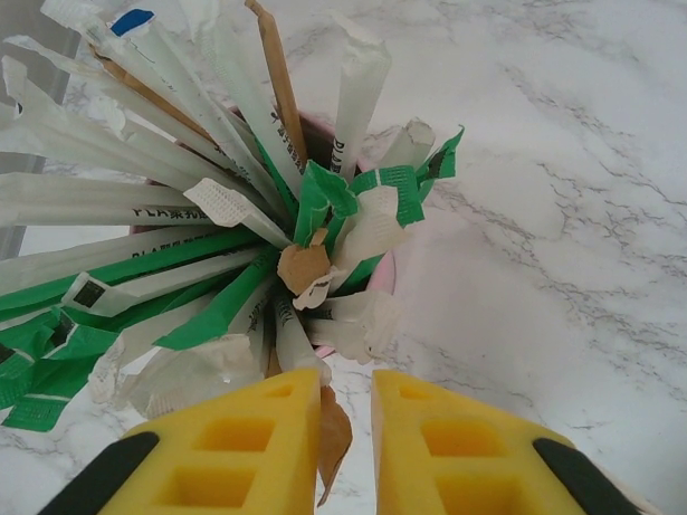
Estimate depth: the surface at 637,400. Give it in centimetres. 28.1
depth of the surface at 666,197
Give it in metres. 0.297
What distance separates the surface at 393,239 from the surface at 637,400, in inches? 11.0
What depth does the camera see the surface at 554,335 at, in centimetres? 29.4
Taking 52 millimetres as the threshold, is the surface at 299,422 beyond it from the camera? yes
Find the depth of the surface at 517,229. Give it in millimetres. 307
